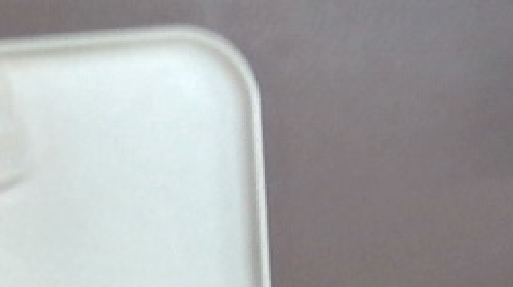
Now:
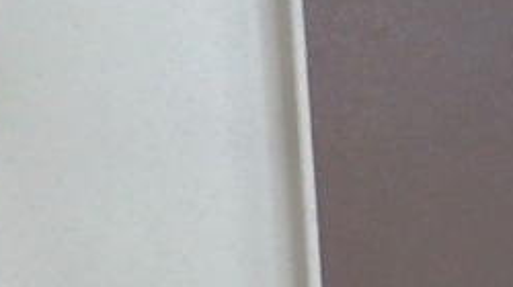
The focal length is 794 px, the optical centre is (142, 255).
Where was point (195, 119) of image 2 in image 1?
[197, 245]
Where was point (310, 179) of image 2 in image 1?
[267, 283]
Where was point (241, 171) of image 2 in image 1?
[224, 277]
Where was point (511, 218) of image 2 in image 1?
out of view
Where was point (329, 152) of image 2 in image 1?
[279, 266]
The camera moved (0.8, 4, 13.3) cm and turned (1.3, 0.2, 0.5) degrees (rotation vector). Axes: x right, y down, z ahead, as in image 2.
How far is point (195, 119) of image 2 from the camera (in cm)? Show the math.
Same point in image 1: (197, 245)
Lens distortion: small
Corrected for the turn = (197, 245) rotated by (-1.3, -0.2, -0.5) degrees = (194, 263)
Shift in y = 263 - 119 = 144 px
Pixels from centre = 263 - 255 = 8 px
Depth = (focal length * move down - pixels from centre * move ahead) / shift = (794 * 4 - 8 * 13.3) / 144 = (3176 - 106.4) / 144 = 3069.6 / 144 = 21.3 cm
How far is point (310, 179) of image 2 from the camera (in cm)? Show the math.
Same point in image 1: (267, 283)
Lens distortion: small
Corrected for the turn = (267, 283) rotated by (-1.3, -0.2, -0.5) degrees = (265, 300)
Shift in y = 300 - 179 = 121 px
Pixels from centre = 300 - 255 = 45 px
Depth = (focal length * move down - pixels from centre * move ahead) / shift = (794 * 4 - 45 * 13.3) / 121 = (3176 - 598.5) / 121 = 2577.5 / 121 = 21.3 cm
